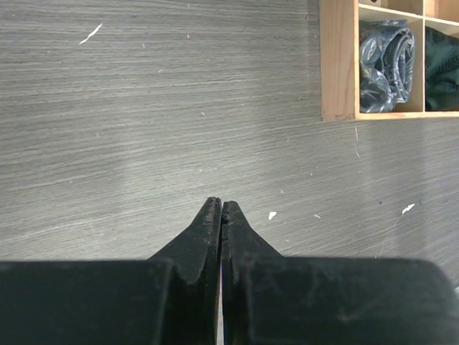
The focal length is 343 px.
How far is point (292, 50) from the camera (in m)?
0.363
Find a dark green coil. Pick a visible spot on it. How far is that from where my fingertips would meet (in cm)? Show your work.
Where the fingertips would meet: at (219, 207), depth ~ 14.9 cm
Dark green coil: at (448, 69), depth ~ 40.7 cm
Forward = object depth - fingertip depth = 40.7 - 14.9 = 25.8 cm
Right of the fingertips ~ 27.1 cm
Down from the fingertips ~ -13.4 cm
Straight-line distance = sqrt(forward**2 + right**2 + down**2) = sqrt(25.8**2 + 27.1**2 + (-13.4)**2) = 39.7 cm
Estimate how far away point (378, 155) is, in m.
0.438
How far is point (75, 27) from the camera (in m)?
0.264
